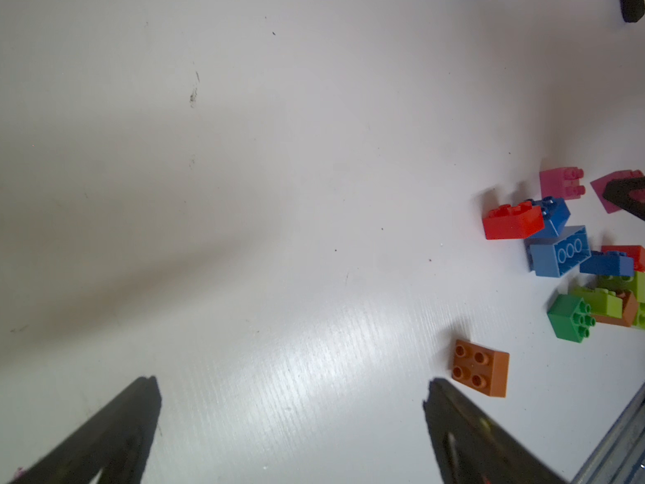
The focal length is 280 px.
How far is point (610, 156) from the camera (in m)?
0.355
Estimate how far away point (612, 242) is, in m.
0.350
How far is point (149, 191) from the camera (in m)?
0.152
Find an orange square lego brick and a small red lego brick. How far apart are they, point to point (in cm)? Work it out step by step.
Orange square lego brick: at (479, 364), depth ≈ 22.2 cm
Small red lego brick: at (509, 223), depth ≈ 23.8 cm
Gap in the image plane ≈ 11.3 cm
Depth gap = 23.8 − 22.2 = 1.6 cm
Distance = √(gap in the image plane² + depth gap²) = √(11.3² + 1.6²) = 11.4 cm
